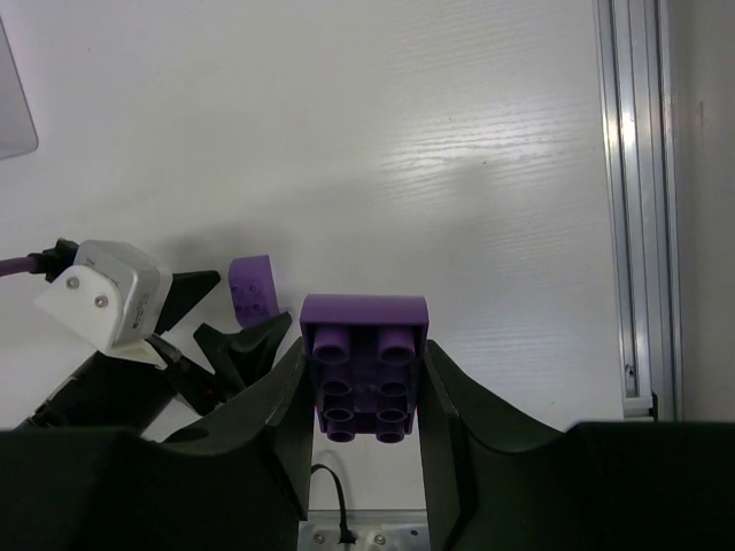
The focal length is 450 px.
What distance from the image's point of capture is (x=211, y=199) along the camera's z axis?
381 millimetres

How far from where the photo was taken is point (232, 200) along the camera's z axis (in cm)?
37.7

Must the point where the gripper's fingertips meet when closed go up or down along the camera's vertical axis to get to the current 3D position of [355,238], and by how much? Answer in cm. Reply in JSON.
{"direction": "up", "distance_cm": 5.6}

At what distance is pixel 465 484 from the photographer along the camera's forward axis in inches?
2.78

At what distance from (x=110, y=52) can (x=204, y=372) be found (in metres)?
0.28

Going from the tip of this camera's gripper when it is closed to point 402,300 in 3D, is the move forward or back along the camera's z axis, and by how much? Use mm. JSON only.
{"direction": "back", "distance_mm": 33}

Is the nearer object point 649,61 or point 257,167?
point 649,61

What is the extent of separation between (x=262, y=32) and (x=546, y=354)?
33.1cm

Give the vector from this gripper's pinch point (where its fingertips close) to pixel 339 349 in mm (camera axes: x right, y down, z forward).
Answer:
(-7, -4, -31)

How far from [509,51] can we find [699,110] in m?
0.13

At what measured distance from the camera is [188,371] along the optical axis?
0.927 ft

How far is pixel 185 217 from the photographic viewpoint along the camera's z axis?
39.0cm

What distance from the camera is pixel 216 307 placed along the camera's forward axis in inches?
15.91

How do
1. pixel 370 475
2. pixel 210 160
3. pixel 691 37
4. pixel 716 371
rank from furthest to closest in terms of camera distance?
pixel 370 475 → pixel 210 160 → pixel 716 371 → pixel 691 37

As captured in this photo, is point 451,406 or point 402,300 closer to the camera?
point 451,406

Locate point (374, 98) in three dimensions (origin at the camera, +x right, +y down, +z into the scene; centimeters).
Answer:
(-0.1, -13.6, 33.6)

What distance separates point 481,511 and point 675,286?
0.35 metres

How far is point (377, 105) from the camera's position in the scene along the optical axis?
337 millimetres

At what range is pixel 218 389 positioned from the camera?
0.30 meters

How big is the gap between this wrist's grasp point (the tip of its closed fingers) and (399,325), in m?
0.04

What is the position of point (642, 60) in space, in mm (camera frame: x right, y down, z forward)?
(179, -149, 301)

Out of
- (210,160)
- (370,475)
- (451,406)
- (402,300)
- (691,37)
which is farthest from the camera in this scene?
(370,475)

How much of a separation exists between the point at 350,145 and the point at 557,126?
0.15 meters

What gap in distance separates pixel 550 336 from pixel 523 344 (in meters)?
0.02

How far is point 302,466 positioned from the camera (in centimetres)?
10.6

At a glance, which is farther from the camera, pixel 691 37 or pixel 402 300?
pixel 691 37

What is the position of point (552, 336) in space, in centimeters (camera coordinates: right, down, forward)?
(13.8, 4.4, 35.1)
